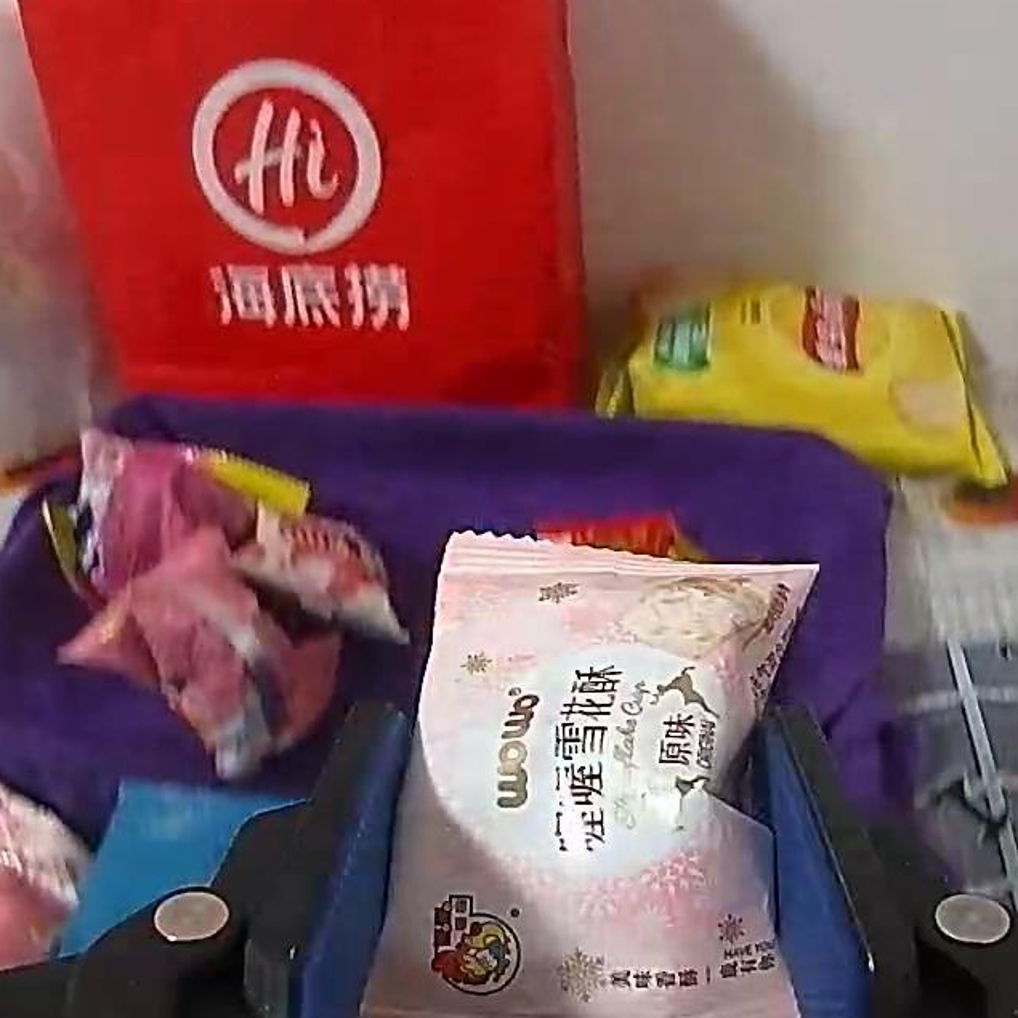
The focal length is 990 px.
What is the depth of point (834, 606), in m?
0.342
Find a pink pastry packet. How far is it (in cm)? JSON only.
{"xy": [576, 911], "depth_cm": 9.7}
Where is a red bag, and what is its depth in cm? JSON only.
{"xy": [300, 79], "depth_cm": 35.1}
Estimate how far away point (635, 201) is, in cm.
49.2
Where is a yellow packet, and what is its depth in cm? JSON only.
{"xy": [879, 375], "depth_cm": 44.7}
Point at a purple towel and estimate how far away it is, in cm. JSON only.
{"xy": [60, 730], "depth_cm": 31.7}
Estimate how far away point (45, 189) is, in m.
0.449
